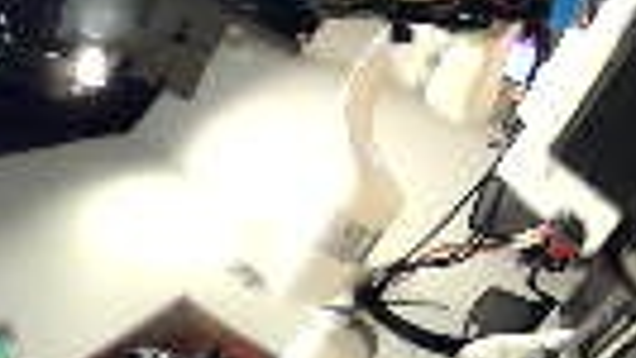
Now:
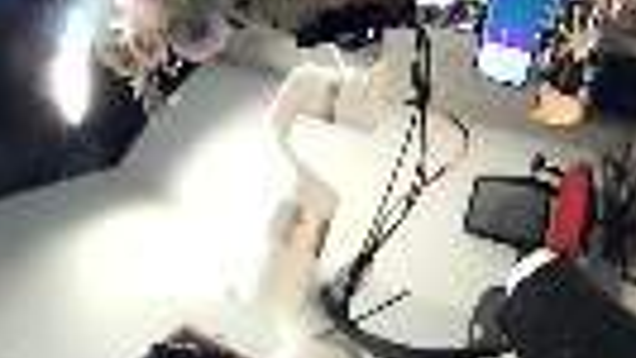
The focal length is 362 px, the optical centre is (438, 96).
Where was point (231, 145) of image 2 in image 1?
[247, 120]
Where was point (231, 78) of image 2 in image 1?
[252, 54]
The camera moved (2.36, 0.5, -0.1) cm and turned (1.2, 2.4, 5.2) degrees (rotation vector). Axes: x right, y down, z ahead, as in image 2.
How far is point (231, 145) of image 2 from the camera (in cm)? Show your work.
In image 1: (247, 120)
Lens distortion: too large to triangulate
Depth: about 231.2 cm
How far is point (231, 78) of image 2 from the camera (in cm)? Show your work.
In image 1: (252, 54)
Lens distortion: too large to triangulate
Depth: about 280.1 cm
